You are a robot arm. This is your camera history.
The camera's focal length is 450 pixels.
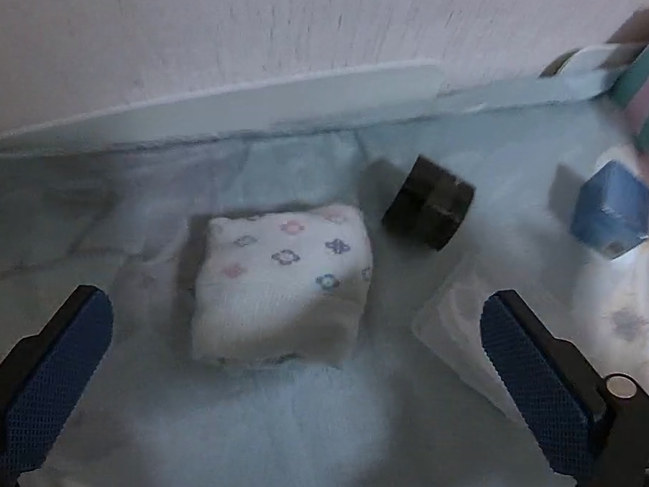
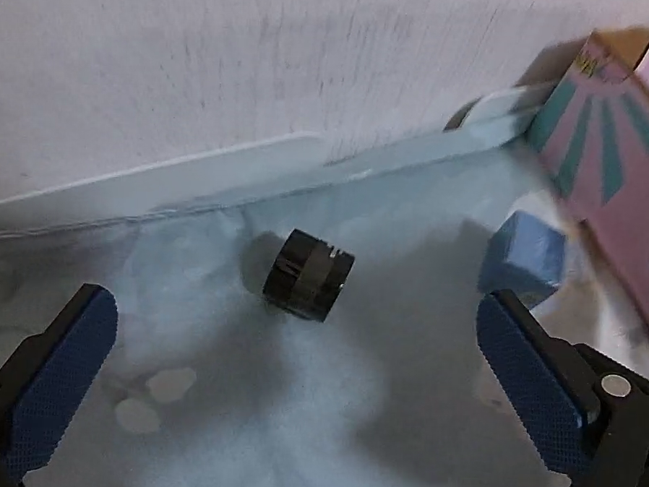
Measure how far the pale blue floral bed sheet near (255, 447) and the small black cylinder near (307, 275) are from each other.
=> about 8.2 cm
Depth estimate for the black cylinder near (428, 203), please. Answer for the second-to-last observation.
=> about 19.4 cm
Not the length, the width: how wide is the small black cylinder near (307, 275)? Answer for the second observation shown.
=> about 3.3 cm
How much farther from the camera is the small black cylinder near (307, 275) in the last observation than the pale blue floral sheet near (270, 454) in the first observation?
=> 3.6 cm
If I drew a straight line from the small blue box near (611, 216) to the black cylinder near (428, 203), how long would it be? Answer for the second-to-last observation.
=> about 10.7 cm
